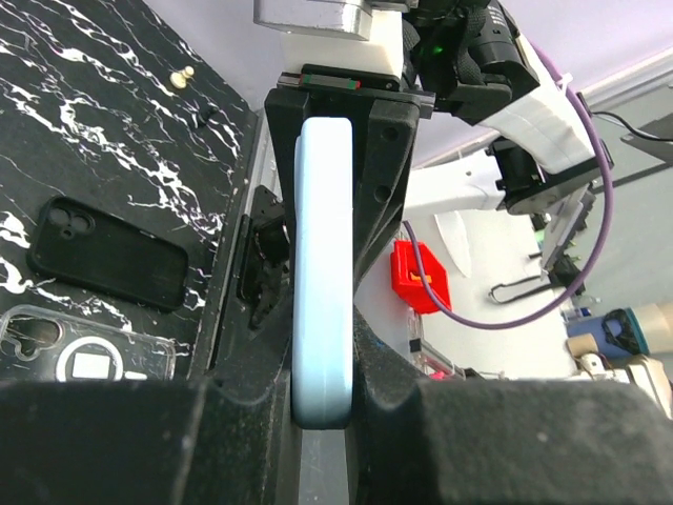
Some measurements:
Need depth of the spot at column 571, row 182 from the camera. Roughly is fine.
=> 44 cm
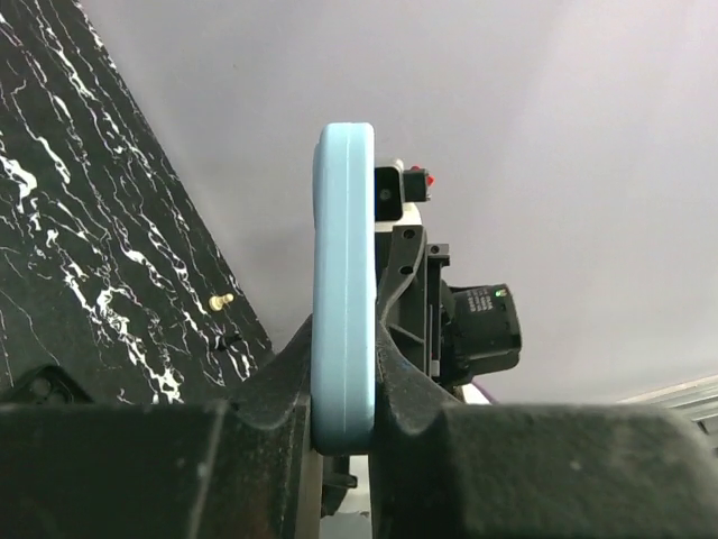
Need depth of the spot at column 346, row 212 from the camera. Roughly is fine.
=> 10 cm
